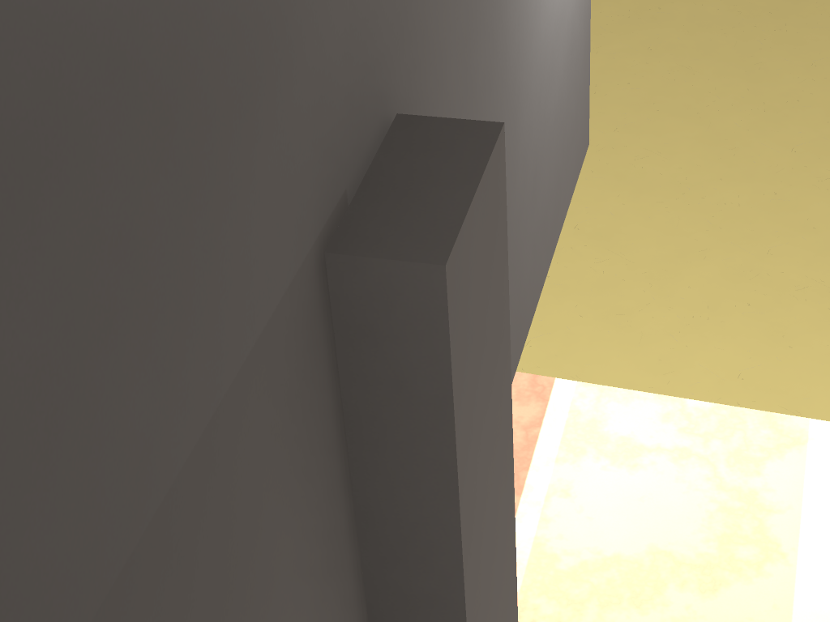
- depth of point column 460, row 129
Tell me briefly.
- It's roughly 34.0 cm from the lens.
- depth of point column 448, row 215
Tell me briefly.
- It's roughly 31.3 cm from the lens.
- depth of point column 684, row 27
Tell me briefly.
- It's roughly 252.4 cm from the lens.
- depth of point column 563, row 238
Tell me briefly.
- It's roughly 207.0 cm from the lens.
